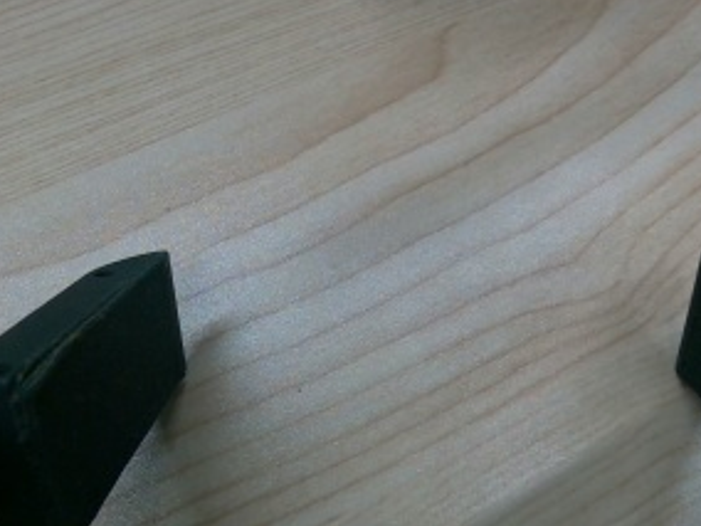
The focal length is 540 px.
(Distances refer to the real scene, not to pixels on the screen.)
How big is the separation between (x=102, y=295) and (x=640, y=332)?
10.3 centimetres

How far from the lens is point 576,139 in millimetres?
136

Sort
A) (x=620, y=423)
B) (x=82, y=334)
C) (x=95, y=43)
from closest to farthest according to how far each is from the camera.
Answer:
1. (x=82, y=334)
2. (x=620, y=423)
3. (x=95, y=43)

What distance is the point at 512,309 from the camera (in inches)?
4.53

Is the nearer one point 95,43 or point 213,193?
point 213,193

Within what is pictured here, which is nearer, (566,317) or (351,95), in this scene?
(566,317)

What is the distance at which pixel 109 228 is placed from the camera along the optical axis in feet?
0.42

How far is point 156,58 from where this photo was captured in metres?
0.15

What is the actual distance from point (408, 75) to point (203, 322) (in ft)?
0.28

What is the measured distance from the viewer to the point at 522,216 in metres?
0.13

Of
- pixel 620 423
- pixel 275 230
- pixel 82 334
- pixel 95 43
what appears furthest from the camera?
pixel 95 43

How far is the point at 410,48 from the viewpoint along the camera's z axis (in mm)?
153

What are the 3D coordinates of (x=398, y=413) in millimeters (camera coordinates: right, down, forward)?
(10, 30, 106)

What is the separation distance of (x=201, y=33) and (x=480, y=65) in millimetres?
80

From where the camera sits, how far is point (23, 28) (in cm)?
15.8

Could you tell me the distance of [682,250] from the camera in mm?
119

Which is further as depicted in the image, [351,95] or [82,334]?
[351,95]

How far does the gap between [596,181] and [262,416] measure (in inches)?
3.78

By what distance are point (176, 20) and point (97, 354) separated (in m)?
0.12

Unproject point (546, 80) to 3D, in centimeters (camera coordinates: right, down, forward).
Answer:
(5.5, -5.1, 14.6)

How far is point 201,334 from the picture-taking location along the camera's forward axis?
4.53 inches

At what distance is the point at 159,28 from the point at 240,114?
42 millimetres

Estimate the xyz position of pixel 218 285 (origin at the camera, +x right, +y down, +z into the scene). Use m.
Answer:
(-0.029, 0.005, 0.121)
